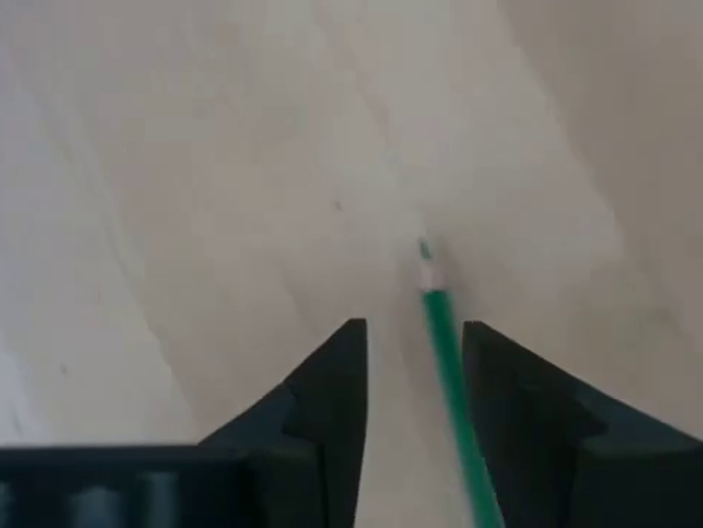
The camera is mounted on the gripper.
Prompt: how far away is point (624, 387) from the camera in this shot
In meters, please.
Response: approximately 0.129 m

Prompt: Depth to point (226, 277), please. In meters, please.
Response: approximately 0.150 m

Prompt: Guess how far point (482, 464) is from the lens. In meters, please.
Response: approximately 0.137 m

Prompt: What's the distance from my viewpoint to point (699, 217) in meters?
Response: approximately 0.125 m

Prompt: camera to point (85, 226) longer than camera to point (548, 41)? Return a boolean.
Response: true

